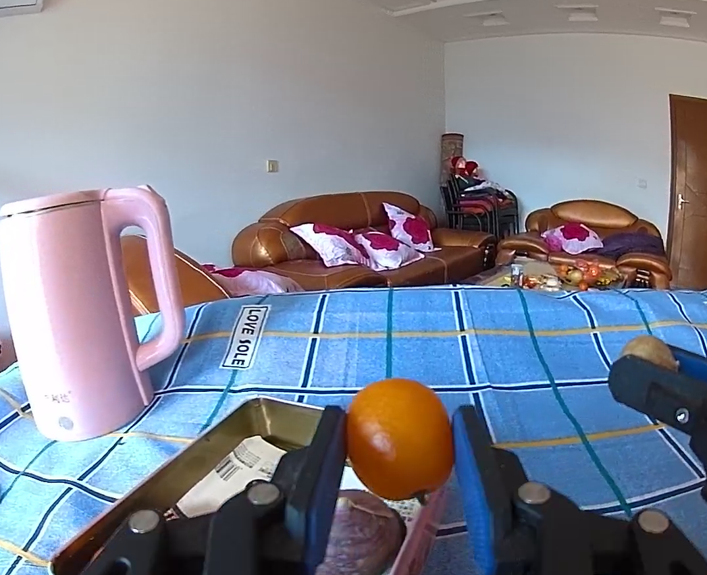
Operator: Could you tell me how far apart the spot at pixel (320,188) and the spot at pixel (421,72) really are? I need it in centimetres.
Robot: 207
Operator: Which of the spot at pixel (320,188) and the spot at pixel (364,375) is the camera farther from?
Robot: spot at pixel (320,188)
Operator: At what distance from the camera does the spot at pixel (330,244) appear? I need it in centimetres.
Robot: 238
Operator: Is the spot at pixel (529,396) located more distant from the camera compared to the spot at pixel (261,62)?
Robot: no
Operator: Figure out whether the spot at pixel (421,72) or the spot at pixel (87,141) is nearer the camera.
Robot: spot at pixel (87,141)
